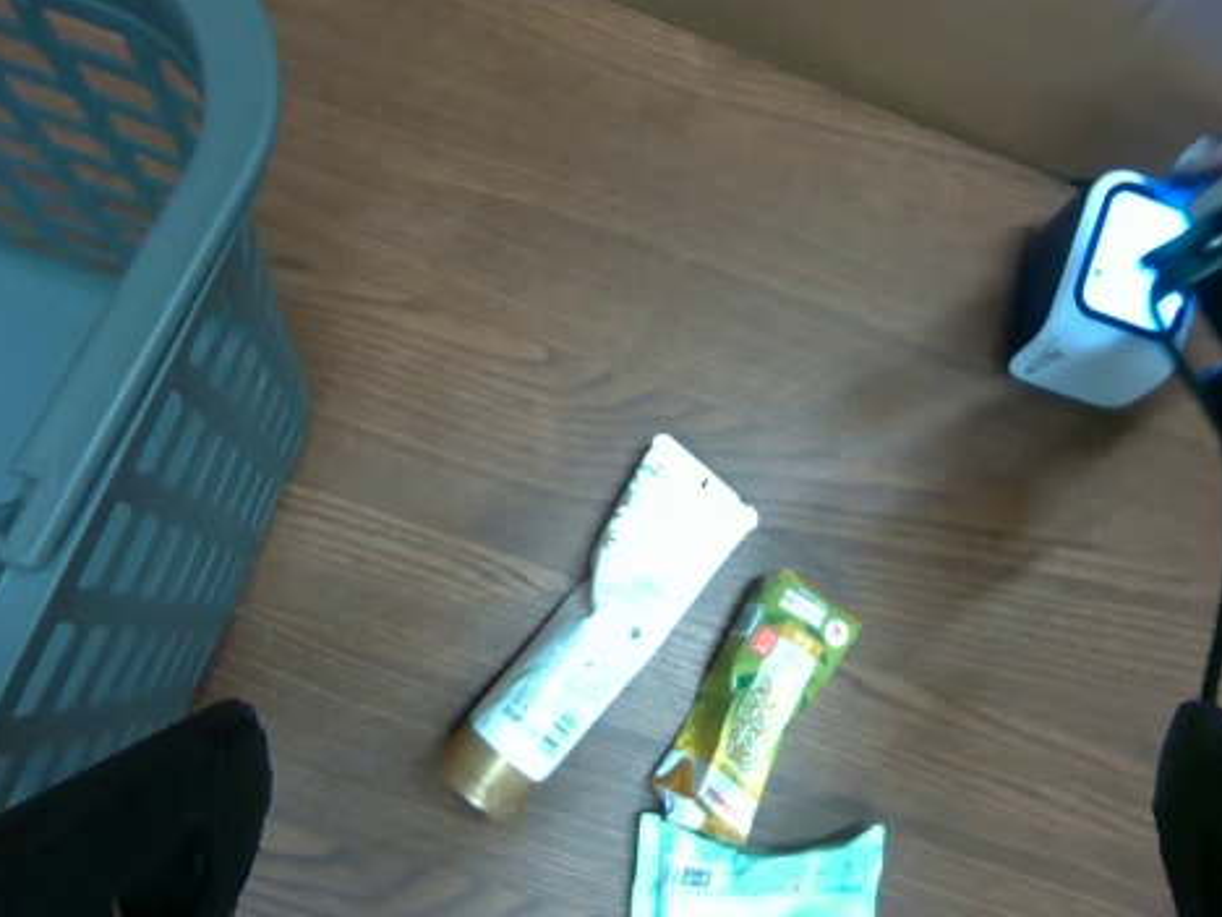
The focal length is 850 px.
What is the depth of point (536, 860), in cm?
43.6
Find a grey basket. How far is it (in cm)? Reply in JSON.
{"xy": [82, 385], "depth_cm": 19.0}
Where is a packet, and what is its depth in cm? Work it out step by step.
Location: (789, 641)
Edge pixels: (687, 827), (816, 591)
Apparent span = √((816 − 687)² + (827 − 591)²) = 269 px
Actual span ≈ 13.6 cm
Depth = focal length × actual span / apparent span = 850 × 13.6 / 269 = 43.0 cm
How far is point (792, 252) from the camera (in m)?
0.552
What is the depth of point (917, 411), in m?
0.541
